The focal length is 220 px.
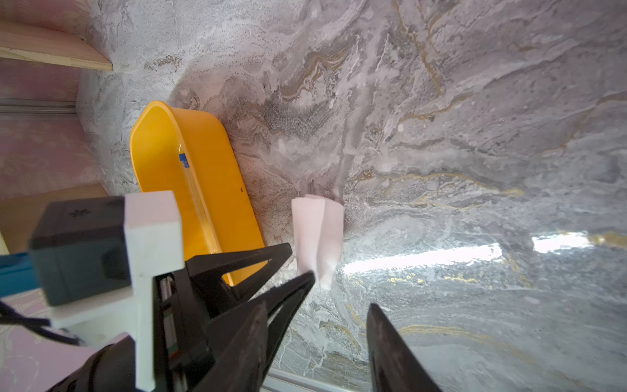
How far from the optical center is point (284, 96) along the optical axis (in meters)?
0.22

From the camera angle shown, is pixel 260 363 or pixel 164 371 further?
pixel 164 371

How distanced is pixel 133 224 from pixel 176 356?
7.9cm

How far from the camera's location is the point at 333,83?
189 mm

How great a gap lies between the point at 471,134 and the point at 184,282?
0.21m

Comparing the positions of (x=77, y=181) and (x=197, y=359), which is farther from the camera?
(x=77, y=181)

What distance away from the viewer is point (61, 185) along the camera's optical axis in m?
0.64

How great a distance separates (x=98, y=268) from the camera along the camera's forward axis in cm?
8.5

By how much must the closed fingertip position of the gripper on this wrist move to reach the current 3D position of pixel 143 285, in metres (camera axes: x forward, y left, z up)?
(0.001, 0.075, 0.013)

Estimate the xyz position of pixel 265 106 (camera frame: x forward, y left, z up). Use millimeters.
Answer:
(238, 52, 86)

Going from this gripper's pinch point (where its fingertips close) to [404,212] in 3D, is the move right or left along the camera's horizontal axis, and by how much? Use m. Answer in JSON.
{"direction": "right", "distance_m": 0.074}

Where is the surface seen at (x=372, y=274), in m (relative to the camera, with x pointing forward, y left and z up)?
(0.211, -0.057, -0.074)

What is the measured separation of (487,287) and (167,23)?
1.492 feet

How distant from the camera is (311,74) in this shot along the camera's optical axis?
19.9 cm

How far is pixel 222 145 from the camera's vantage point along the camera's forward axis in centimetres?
26.2

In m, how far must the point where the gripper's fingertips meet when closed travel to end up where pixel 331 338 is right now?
0.20

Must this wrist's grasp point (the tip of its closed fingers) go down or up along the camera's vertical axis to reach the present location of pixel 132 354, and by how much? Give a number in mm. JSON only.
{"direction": "down", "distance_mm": 40}

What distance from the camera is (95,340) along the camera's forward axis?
106 millimetres

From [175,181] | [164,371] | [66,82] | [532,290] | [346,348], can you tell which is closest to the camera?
[164,371]

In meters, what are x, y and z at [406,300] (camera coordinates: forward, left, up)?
(0.197, -0.083, -0.090)

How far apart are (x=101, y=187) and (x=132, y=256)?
0.83 metres

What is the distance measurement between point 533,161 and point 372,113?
104 millimetres

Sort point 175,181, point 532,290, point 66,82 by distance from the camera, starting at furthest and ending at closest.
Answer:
point 66,82, point 175,181, point 532,290

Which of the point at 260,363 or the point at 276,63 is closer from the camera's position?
the point at 260,363

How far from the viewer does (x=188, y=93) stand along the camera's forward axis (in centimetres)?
31.2

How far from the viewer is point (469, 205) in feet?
0.50
